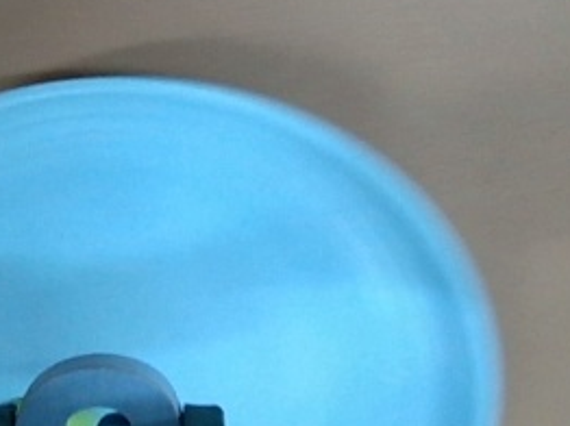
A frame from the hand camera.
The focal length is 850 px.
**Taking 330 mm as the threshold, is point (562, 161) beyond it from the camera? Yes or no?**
no

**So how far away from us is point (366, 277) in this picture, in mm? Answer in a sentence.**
The camera is separated from point (366, 277) by 238 mm.

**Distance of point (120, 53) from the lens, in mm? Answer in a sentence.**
From the viewpoint of this photo, point (120, 53) is 208 mm away.

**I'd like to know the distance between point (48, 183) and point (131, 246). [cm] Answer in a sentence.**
The distance of point (48, 183) from point (131, 246) is about 2.8 cm.

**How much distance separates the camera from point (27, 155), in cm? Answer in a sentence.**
The z-distance from the camera to point (27, 155) is 20.5 cm.

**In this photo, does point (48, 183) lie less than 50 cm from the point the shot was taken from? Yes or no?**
yes

